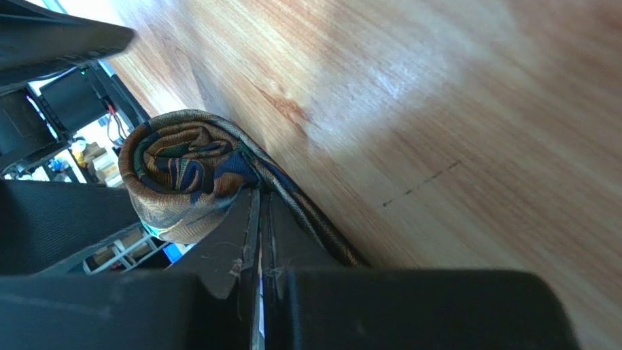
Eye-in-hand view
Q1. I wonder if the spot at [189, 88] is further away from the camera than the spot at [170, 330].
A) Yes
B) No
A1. A

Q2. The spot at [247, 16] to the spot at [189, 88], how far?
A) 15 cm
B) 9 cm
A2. B

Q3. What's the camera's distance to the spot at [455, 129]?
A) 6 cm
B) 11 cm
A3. A

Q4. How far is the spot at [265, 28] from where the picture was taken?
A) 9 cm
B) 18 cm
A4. A

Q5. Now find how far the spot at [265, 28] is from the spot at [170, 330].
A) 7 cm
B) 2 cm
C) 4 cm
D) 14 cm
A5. A

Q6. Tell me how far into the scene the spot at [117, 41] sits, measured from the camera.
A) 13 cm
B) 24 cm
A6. A

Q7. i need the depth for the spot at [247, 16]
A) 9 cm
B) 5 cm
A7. A

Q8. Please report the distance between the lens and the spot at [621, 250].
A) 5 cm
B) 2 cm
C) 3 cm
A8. A

